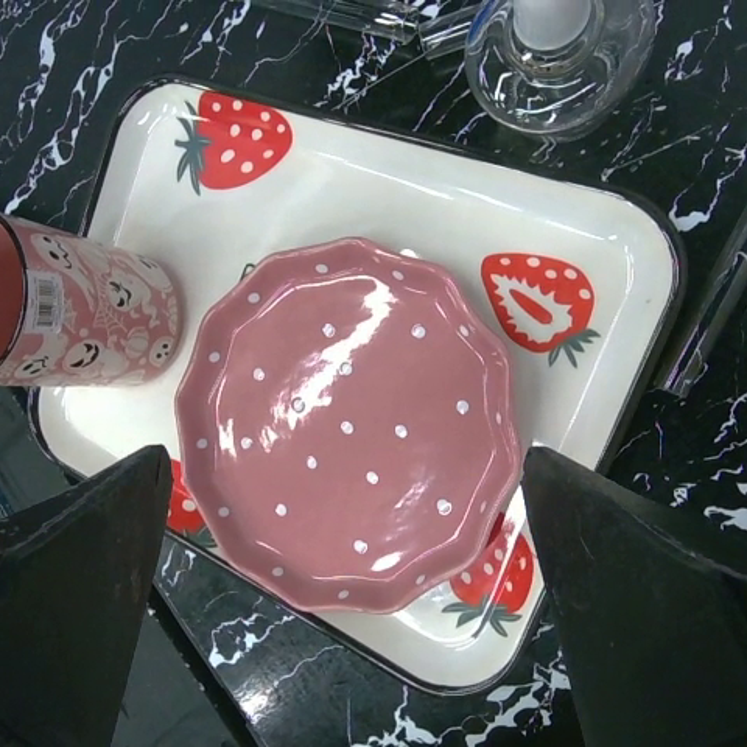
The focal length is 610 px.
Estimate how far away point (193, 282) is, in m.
0.382
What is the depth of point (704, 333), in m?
0.278
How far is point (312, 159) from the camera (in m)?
0.352
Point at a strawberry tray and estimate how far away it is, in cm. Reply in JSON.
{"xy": [218, 179], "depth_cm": 37.7}
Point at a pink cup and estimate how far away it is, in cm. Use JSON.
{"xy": [19, 302], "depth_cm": 27.6}
